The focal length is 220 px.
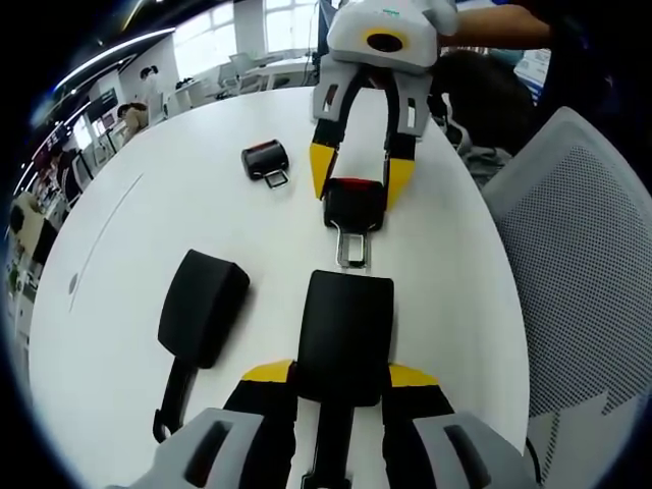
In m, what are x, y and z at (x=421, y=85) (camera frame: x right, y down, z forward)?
(0.071, -0.146, 0.124)

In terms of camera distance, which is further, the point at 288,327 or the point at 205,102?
the point at 205,102

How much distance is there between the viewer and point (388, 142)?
15.7 cm

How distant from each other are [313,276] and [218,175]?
222 mm

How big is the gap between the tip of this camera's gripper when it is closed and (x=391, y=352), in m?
0.040

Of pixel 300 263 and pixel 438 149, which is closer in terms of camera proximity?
pixel 300 263

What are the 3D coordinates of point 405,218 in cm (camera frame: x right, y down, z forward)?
(6.8, -4.0, 19.7)

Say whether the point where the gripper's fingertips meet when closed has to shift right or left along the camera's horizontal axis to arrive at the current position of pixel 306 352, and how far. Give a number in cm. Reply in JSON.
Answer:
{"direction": "left", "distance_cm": 1.9}

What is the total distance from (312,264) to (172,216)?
0.193m

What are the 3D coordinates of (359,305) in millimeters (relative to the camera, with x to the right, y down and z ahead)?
(12, 24, 112)

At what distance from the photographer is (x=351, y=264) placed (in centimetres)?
16.6

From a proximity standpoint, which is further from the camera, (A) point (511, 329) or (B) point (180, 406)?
(A) point (511, 329)

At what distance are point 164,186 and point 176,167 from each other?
0.171ft

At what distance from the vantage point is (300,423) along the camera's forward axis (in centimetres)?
10.9

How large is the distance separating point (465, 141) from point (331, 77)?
0.690m

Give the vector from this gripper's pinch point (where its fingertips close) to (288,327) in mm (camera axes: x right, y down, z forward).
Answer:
(-37, -11, 29)

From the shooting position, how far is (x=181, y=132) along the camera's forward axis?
0.363 metres

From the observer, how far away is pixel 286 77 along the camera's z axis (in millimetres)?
1519

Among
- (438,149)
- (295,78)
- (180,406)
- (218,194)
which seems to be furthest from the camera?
(295,78)

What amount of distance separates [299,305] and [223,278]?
57mm

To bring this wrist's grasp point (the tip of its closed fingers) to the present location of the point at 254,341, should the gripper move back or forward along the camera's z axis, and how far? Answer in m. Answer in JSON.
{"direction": "forward", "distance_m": 0.022}

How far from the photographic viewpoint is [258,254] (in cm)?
17.6

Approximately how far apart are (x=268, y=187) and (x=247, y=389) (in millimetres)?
203

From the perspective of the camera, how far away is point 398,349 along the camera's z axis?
0.135m

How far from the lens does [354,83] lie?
0.135 m

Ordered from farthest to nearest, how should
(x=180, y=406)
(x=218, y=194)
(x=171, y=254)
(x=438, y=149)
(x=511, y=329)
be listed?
(x=438, y=149), (x=218, y=194), (x=171, y=254), (x=511, y=329), (x=180, y=406)

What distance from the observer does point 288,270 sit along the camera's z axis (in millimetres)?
168
